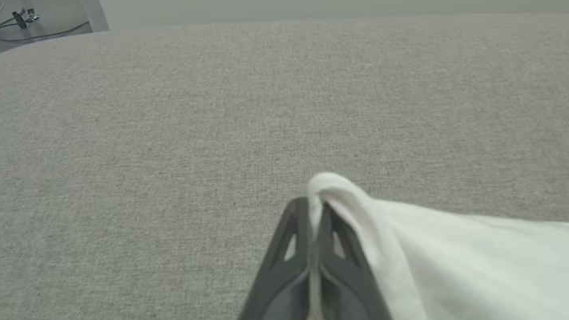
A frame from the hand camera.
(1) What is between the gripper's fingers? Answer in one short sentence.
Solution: Part of a white cloth is between the gripper's fingers.
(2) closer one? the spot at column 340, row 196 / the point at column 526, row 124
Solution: spot at column 340, row 196
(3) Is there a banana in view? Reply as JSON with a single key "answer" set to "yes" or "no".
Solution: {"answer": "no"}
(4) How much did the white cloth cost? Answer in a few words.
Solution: Can't tell from the photo.
